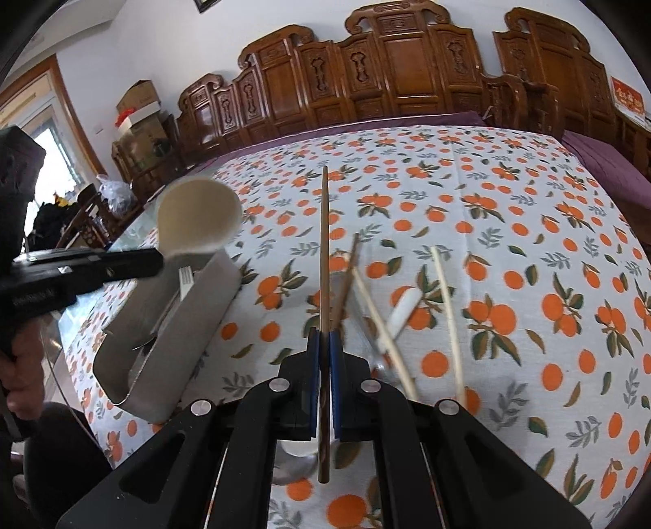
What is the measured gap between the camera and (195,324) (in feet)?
0.71

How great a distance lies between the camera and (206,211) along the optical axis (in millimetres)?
142

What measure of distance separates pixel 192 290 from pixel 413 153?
41.0cm

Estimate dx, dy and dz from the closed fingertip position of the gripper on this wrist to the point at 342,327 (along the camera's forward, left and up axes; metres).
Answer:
(0.073, -0.014, -0.007)

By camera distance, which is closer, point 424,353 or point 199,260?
point 424,353

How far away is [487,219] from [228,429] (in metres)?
0.29

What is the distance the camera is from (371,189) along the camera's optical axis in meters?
0.34

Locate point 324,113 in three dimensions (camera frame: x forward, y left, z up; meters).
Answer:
(1.135, 0.001, 0.854)

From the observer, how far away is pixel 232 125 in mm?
1386

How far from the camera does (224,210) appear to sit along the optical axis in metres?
0.15

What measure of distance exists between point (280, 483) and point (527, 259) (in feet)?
0.92

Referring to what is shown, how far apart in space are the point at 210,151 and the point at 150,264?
188.9 centimetres

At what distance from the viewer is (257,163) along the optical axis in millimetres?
618

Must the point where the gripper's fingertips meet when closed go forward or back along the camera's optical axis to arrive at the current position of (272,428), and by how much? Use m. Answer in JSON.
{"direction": "back", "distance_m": 0.066}

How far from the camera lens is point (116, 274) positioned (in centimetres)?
11.4

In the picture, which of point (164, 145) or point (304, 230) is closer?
point (304, 230)

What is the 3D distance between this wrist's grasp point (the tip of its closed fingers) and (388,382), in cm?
6.5

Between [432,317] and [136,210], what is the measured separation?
6.896 feet

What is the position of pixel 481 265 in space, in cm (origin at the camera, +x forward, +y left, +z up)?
(19.8, -14.5, 0.8)

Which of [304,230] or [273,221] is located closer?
[304,230]

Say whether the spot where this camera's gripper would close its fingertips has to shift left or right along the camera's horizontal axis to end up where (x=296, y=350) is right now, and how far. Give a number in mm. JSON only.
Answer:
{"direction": "left", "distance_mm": 24}

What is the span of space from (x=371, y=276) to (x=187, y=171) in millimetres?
1902

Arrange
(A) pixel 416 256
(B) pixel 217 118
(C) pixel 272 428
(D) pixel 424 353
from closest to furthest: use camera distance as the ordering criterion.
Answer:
1. (C) pixel 272 428
2. (D) pixel 424 353
3. (A) pixel 416 256
4. (B) pixel 217 118

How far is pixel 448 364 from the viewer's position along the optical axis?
0.502ft

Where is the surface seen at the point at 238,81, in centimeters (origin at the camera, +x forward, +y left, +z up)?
(117.1, 54.3, 122.4)

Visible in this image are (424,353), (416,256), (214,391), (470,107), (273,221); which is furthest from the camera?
(470,107)

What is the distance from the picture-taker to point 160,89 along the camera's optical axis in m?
1.37
